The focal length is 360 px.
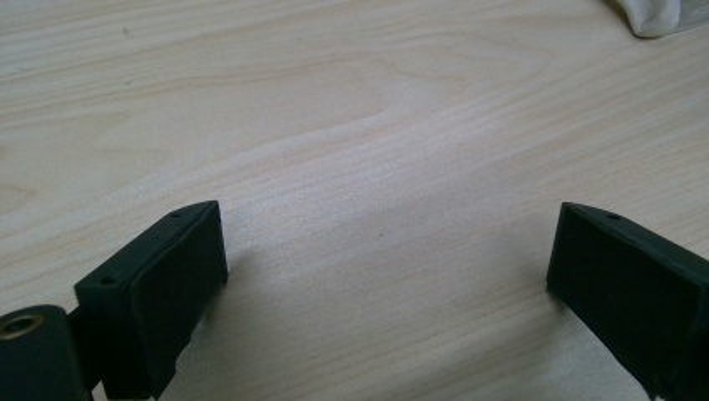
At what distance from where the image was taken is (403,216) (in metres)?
0.11

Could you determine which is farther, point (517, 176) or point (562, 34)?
point (562, 34)

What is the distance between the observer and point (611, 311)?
6.8 centimetres

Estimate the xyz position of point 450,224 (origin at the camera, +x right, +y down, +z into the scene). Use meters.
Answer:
(0.029, 0.007, 0.111)

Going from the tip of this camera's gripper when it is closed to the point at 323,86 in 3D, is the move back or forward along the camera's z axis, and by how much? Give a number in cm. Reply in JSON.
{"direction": "forward", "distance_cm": 2.1}

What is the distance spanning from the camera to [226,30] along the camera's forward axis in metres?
0.15

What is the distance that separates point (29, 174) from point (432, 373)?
140 millimetres

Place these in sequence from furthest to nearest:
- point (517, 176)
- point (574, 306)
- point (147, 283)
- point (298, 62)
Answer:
point (298, 62) > point (517, 176) > point (574, 306) > point (147, 283)

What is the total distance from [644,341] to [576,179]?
6.7 centimetres

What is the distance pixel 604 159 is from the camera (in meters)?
0.12

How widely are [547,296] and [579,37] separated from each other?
11.0 cm

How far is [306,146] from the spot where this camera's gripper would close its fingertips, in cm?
3.8

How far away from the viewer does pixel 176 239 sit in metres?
0.07

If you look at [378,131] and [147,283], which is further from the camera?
[378,131]

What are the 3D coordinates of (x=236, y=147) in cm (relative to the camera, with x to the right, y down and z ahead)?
(-4.0, -1.8, 12.3)

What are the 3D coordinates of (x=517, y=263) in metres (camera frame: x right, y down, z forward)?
(0.047, 0.018, 0.105)

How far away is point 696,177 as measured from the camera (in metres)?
0.12

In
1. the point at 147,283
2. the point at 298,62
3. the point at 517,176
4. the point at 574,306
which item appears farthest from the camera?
the point at 298,62

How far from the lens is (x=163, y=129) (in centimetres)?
12.6

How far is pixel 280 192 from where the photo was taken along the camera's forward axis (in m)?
0.12

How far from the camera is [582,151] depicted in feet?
0.40

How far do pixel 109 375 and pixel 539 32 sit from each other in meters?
0.17

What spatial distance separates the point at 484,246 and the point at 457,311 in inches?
0.84

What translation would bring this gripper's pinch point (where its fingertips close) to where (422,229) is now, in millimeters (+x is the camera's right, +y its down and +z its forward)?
(11, 1, -4)

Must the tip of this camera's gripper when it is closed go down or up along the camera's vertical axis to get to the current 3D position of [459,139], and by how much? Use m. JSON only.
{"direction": "up", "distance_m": 0.028}

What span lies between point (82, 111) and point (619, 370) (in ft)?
0.61

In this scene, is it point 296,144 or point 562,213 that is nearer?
point 562,213
